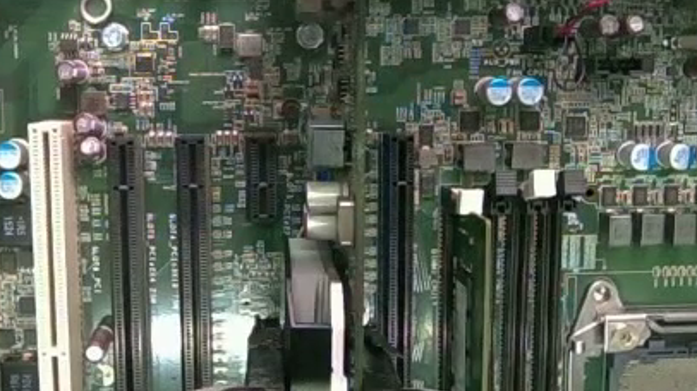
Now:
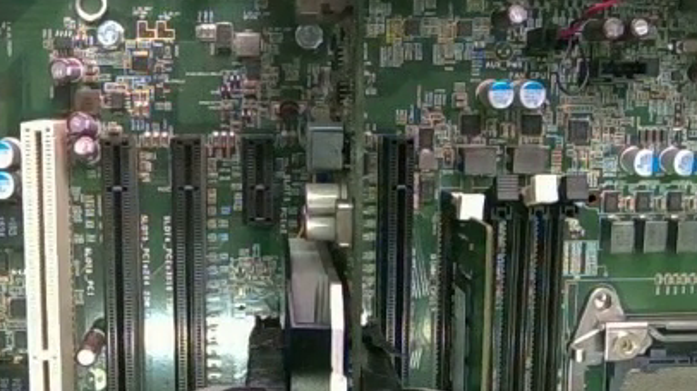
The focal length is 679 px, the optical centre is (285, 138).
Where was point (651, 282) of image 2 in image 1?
[649, 274]
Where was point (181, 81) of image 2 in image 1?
[184, 81]
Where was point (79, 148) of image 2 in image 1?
[86, 148]
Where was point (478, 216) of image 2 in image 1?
[477, 211]
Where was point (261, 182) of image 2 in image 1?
[264, 180]
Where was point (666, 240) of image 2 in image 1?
[664, 233]
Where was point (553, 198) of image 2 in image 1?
[551, 192]
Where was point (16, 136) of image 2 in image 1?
[23, 137]
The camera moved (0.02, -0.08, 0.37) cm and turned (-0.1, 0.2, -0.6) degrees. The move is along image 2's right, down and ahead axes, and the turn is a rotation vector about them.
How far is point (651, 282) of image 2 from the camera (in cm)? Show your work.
Same point in image 1: (649, 274)
Lens distortion: small
With the camera's turn undone = (649, 274) rotated by (0.1, -0.2, 0.6) degrees = (644, 276)
Disparity in x = 644 − 651 = -7 px, too small to triangulate
Depth by eye ≈ 21.2 cm
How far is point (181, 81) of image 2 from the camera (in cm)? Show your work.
Same point in image 1: (184, 81)
Lens distortion: small
With the camera's turn undone = (184, 81) rotated by (0.1, -0.2, 0.6) degrees = (182, 79)
Disparity in y = 79 − 81 = -2 px, too small to triangulate
Depth by eye ≈ 20.1 cm
